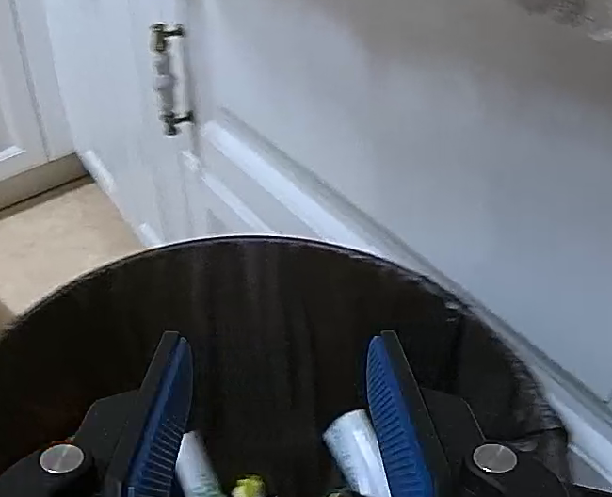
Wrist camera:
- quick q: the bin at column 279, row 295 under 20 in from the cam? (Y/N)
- Y.
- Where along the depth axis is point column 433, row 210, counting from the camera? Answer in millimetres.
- I'd say 339 mm.
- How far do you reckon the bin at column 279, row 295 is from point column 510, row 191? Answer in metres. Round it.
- 0.14 m or so.
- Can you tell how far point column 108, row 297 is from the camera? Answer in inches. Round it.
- That's 12 in.
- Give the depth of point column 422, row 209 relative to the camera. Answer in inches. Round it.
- Approximately 14 in.
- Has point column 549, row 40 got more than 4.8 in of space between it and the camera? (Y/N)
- Y.
